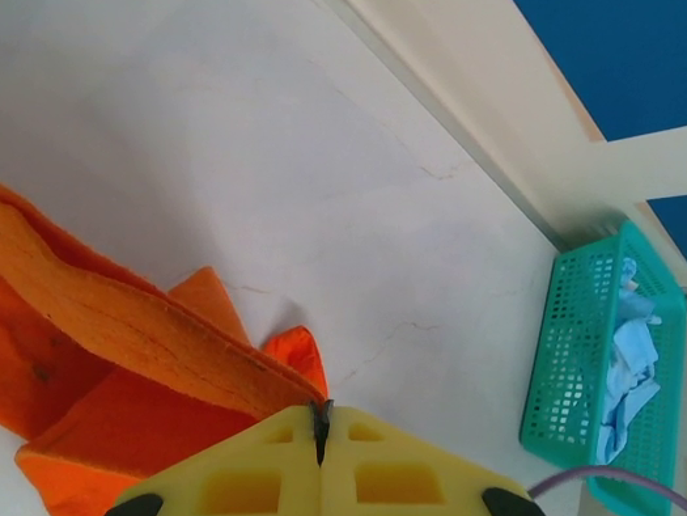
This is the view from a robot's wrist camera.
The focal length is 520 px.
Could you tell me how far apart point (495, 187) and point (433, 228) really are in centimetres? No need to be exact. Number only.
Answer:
14
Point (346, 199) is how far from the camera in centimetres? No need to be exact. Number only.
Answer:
49
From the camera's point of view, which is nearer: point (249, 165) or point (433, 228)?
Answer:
point (249, 165)
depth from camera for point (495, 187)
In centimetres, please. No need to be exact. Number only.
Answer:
67
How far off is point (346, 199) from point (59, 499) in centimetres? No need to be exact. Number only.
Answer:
33
